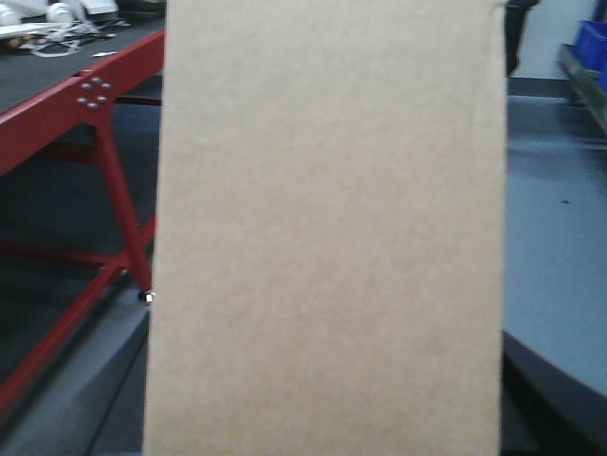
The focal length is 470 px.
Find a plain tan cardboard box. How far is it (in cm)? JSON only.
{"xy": [327, 229], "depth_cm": 6.9}
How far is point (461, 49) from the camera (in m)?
0.070
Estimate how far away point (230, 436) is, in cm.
6.9
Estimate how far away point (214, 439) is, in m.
0.069
